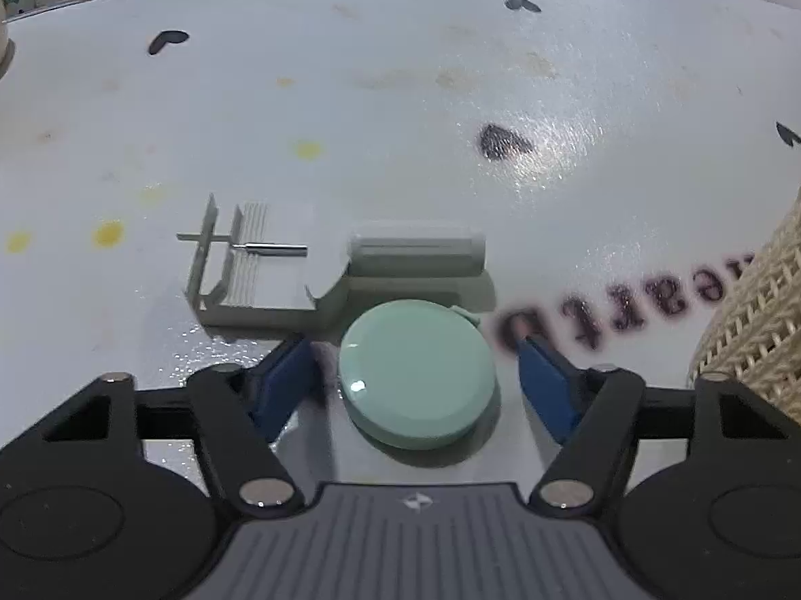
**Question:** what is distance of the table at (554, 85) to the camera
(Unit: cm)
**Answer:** 29.0 cm

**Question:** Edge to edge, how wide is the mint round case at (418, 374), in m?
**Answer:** 0.048 m

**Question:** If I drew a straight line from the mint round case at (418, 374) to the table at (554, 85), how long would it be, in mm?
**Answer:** 209 mm

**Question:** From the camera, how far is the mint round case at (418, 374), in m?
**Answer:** 0.150 m

